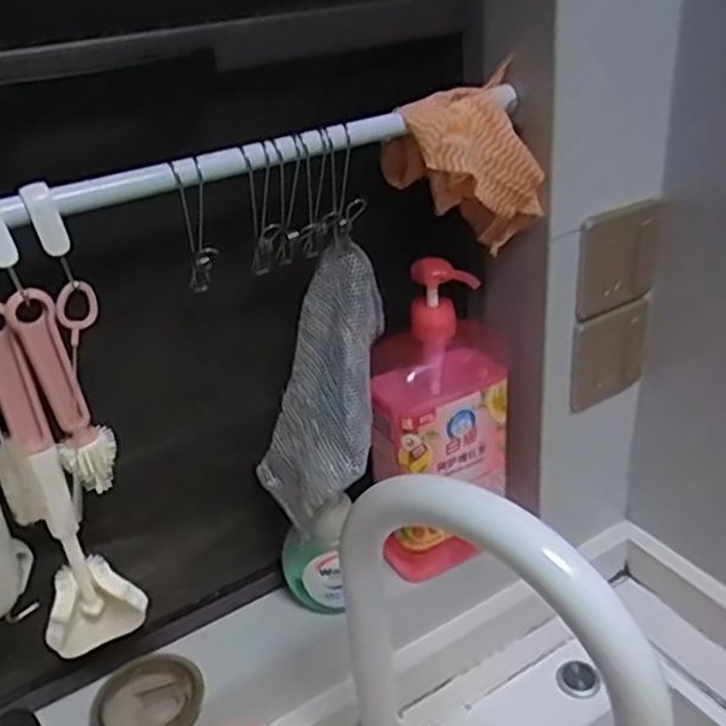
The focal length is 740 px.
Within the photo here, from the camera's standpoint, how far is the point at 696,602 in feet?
2.359

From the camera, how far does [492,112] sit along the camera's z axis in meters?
0.526

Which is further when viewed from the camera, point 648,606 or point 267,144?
point 648,606

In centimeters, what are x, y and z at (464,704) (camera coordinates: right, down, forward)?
(9.3, 31.4, 68.1)

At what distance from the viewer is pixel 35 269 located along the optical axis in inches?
16.32

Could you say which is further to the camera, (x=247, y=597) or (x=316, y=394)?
(x=247, y=597)

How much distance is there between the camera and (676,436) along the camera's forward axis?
760 mm

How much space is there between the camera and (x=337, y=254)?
535mm

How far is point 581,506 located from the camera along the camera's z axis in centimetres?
91.1

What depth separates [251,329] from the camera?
1.877ft

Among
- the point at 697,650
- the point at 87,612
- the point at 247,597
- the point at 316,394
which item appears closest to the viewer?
the point at 87,612

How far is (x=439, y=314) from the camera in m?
0.578

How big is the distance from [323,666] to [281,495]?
0.556 feet

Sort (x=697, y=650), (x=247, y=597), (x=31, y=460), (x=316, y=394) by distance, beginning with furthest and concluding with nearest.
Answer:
(x=697, y=650)
(x=247, y=597)
(x=316, y=394)
(x=31, y=460)

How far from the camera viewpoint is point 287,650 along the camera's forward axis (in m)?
0.653

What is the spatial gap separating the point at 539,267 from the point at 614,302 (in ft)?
0.269

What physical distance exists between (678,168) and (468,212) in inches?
9.12

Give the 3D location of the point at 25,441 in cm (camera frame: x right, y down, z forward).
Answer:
(-20.3, 4.8, 44.7)

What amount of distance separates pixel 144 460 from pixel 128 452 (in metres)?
0.015

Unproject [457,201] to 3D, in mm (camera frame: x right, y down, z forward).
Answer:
(70, -120, 548)

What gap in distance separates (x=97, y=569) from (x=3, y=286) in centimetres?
20.6

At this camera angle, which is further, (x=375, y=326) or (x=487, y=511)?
(x=375, y=326)

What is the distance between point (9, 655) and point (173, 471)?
0.187m
